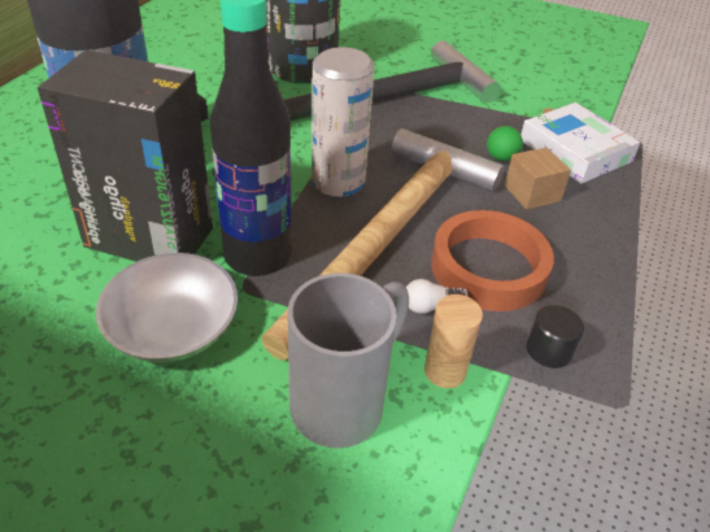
[request] depth of the jar near (301, 7)
Give it in centimeters.
[reply] Around 73 cm.
[request] depth of the bowl near (166, 306)
Give it in centimeters.
[reply] Around 54 cm.
[request] depth of the box near (580, 140)
Give it in centimeters.
[reply] Around 69 cm.
[request] depth of pixel (514, 13)
Give it in centimeters.
[reply] Around 96 cm.
